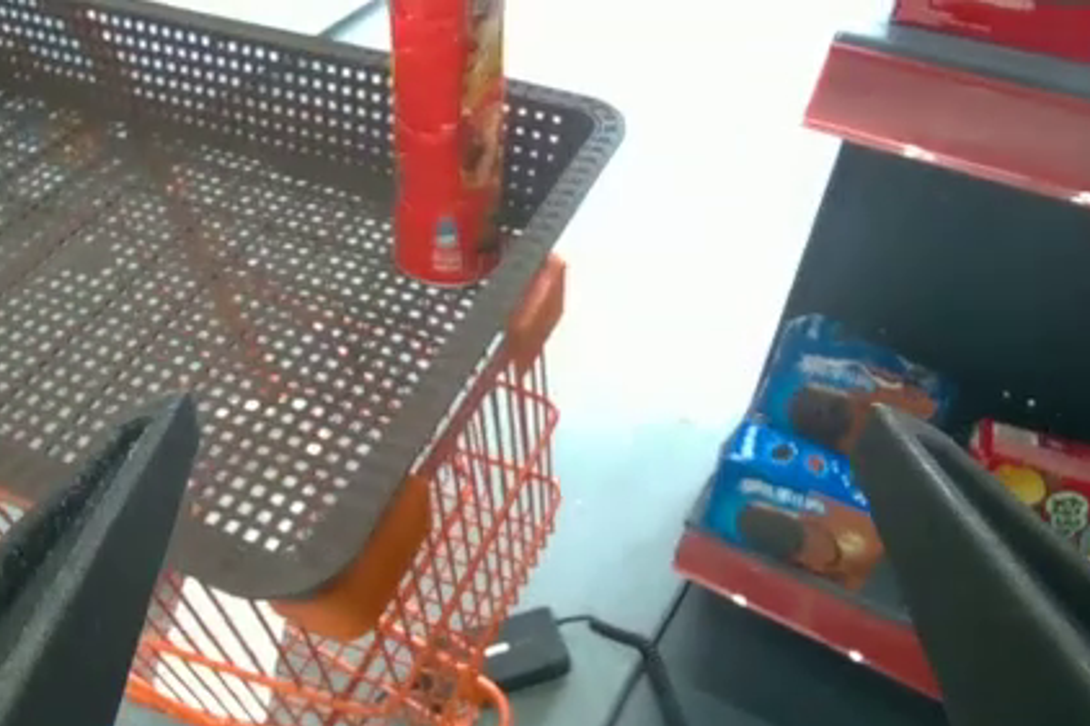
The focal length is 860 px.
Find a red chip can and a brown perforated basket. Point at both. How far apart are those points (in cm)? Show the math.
Red chip can: pixel (448, 130), depth ≈ 39.1 cm
Brown perforated basket: pixel (19, 288), depth ≈ 46.7 cm
Gap in the image plane ≈ 24.3 cm
Depth gap = 46.7 − 39.1 = 7.6 cm
Distance = √(gap in the image plane² + depth gap²) = √(24.3² + 7.6²) = 25.5 cm
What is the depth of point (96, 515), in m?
0.10
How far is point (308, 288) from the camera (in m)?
0.46
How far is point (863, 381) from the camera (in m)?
0.66
